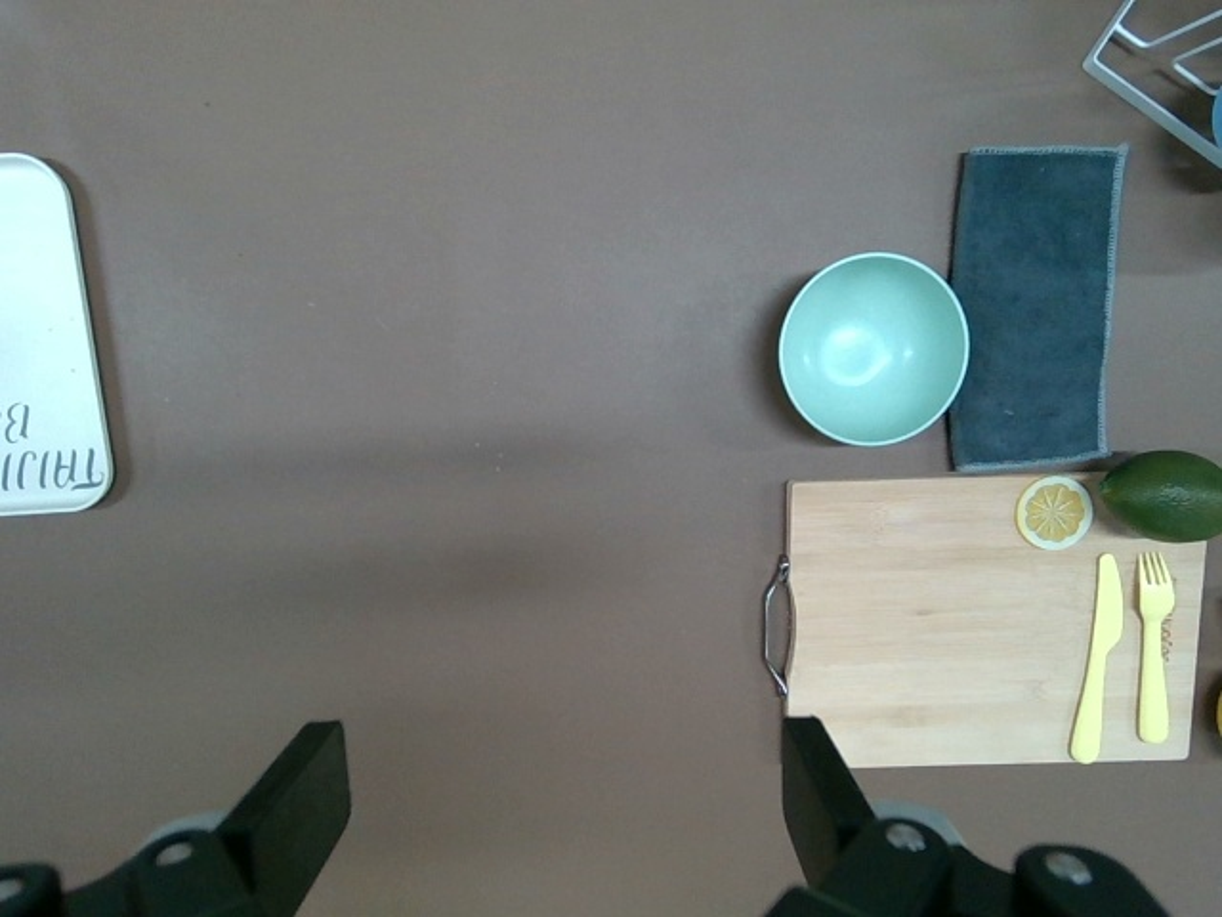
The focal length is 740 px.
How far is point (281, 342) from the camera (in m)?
0.562
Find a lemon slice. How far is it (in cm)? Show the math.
Pixel: (1054, 514)
Edges: (1016, 512), (1093, 512)
Size in pixels = 1093 - 1016 = 77 px
Real size ~ 6.0 cm
Distance = focal length * real size / size in pixels = 740 * 6.0 / 77 = 57.7 cm
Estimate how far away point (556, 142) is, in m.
0.543
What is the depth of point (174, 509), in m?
0.579
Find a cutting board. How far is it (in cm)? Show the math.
Pixel: (940, 635)
Edges: (992, 475), (997, 762)
Size in pixels = sqrt((997 - 992)**2 + (762 - 475)**2) = 287 px
Real size ~ 23.6 cm
Distance = focal length * real size / size in pixels = 740 * 23.6 / 287 = 60.9 cm
